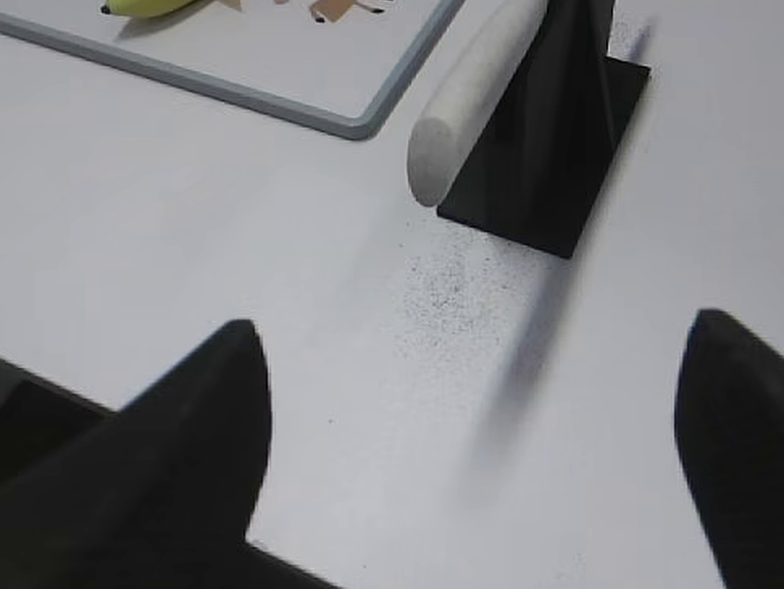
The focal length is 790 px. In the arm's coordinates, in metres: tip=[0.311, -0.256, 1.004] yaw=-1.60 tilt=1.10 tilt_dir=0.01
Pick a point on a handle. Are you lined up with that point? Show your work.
Handle: pixel (447, 129)
Where the gripper would land if lowered straight down: below the picture
Gap right in the picture ~ -0.013 m
Gap up in the picture ~ 0.131 m
Picture right, in the arm's axes = (cos(yaw), sin(yaw)) = (cos(-1.60), sin(-1.60)) = (-0.029, -1.000)
Picture up, in the arm's axes = (-sin(yaw), cos(yaw)) = (1.000, -0.029)
Move = gap right * picture right + gap up * picture up = -0.013 * (-0.029, -1.000) + 0.131 * (1.000, -0.029) = (0.131, 0.009) m
Goal = tip + move = (0.311, -0.256) + (0.131, 0.009) = (0.442, -0.247) m
Length of the move = sqrt(0.131**2 + 0.009**2) = 0.131 m
Lined up (within 0.02 m)? 0.131 >= 0.02, so no
